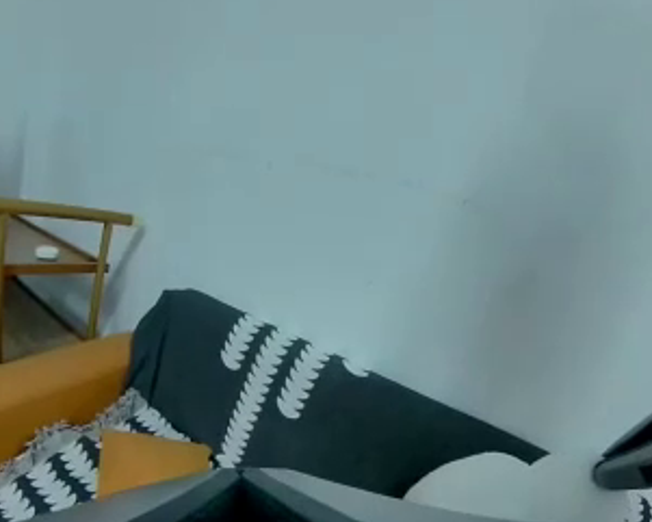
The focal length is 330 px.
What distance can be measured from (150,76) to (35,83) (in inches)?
23.48

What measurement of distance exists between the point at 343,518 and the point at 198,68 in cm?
77.3

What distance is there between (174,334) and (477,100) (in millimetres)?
634

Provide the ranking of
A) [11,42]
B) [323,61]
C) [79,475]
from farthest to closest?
[11,42], [323,61], [79,475]

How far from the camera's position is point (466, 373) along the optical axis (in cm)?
48.4

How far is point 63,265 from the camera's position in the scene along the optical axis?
51.6cm

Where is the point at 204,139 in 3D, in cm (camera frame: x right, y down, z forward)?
(-23.2, -25.2, 62.3)

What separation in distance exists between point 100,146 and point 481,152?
2.827ft

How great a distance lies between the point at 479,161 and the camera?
477mm

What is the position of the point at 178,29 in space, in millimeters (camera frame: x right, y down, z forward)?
(-296, -541, 632)

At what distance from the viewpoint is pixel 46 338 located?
0.590 metres

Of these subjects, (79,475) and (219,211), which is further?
(219,211)

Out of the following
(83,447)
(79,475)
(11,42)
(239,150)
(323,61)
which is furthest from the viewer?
(11,42)

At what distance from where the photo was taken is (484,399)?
1.556 ft

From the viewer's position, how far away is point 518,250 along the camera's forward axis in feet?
1.521

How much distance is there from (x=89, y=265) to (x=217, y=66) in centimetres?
49.5

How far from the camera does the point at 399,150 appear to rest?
1.678 feet

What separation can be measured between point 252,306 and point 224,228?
16.2 cm

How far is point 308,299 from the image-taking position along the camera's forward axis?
0.564m

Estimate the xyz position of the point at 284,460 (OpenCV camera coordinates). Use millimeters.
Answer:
(-52, 317, 465)

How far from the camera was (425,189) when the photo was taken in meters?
0.502

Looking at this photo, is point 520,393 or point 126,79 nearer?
point 520,393
